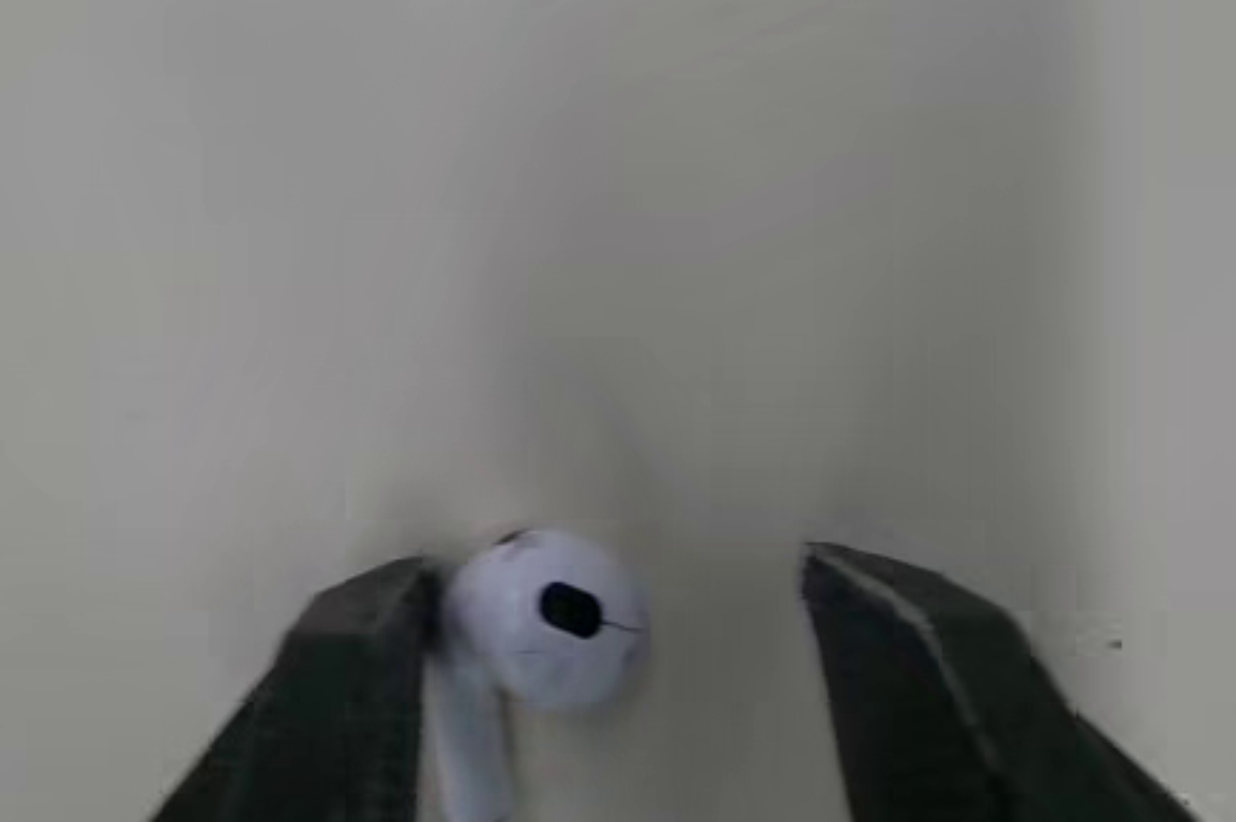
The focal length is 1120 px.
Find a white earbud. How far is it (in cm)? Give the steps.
Location: (543, 623)
Edge pixels: (434, 749), (606, 554)
Size in pixels = √((606 - 434)² + (749 - 554)²) = 260 px
Real size ≈ 2.4 cm
Depth = focal length · real size / size in pixels = 1120 · 2.4 / 260 = 10.3 cm
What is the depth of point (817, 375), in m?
0.101
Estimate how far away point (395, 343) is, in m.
0.101
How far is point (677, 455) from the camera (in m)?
0.102
